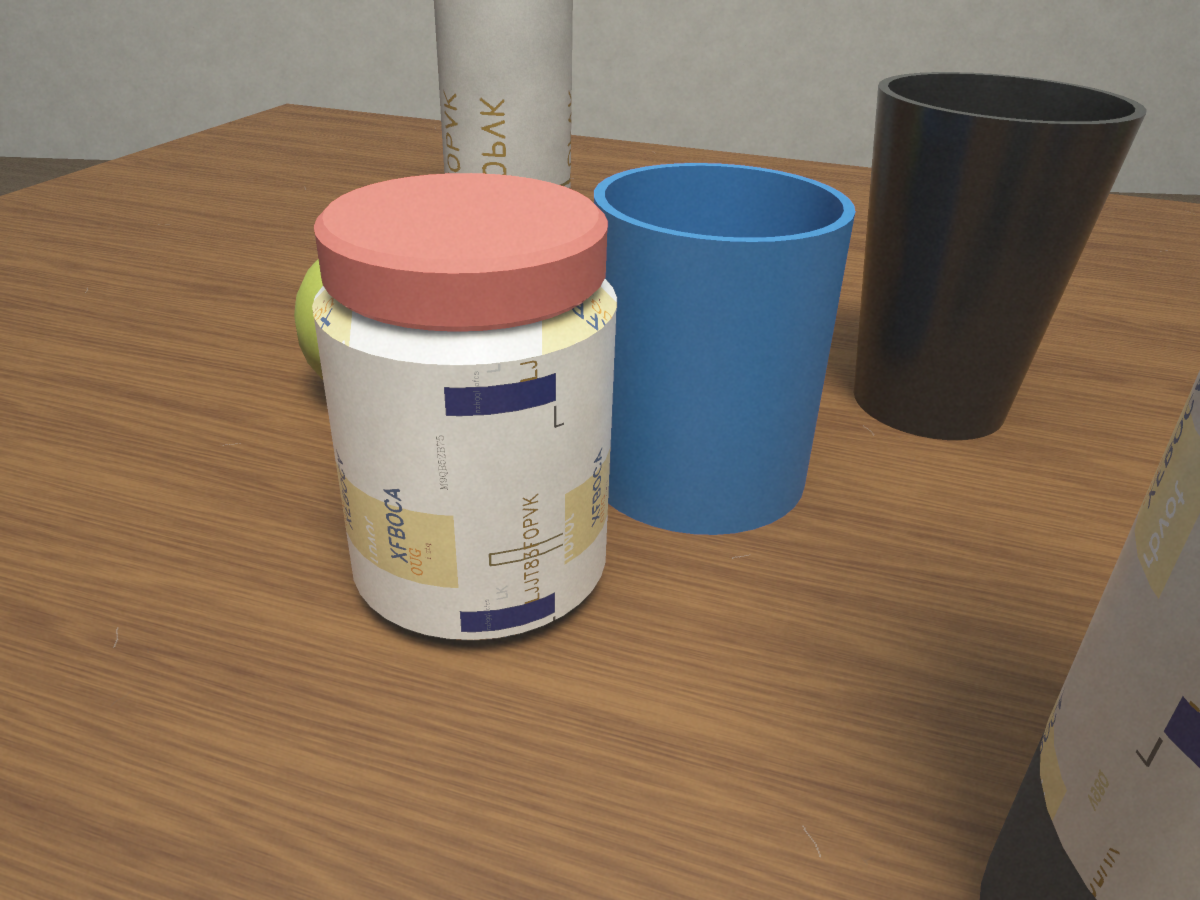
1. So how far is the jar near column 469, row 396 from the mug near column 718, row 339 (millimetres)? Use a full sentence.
The actual distance between the jar near column 469, row 396 and the mug near column 718, row 339 is close to 77 millimetres.
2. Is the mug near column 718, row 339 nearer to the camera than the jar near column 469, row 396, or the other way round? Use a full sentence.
Checking the jar near column 469, row 396 against the mug near column 718, row 339, the one with less depth is the jar.
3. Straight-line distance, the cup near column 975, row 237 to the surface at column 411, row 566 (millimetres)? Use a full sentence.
Going straight from the cup near column 975, row 237 to the surface at column 411, row 566 covers 191 millimetres.
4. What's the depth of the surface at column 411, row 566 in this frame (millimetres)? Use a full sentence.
The distance from the camera to the surface at column 411, row 566 is 208 millimetres.
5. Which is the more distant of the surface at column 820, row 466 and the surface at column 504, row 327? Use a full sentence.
Measured from the camera, the farther of the surface at column 820, row 466 and the surface at column 504, row 327 is the surface at column 820, row 466.
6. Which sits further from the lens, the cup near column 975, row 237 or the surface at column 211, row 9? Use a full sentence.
Between the surface at column 211, row 9 and the cup near column 975, row 237, the greater distance from the camera belongs to the surface at column 211, row 9.
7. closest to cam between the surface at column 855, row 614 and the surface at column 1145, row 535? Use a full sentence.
In the depth comparison of the surface at column 855, row 614 and the surface at column 1145, row 535, the closer one is the surface at column 1145, row 535.
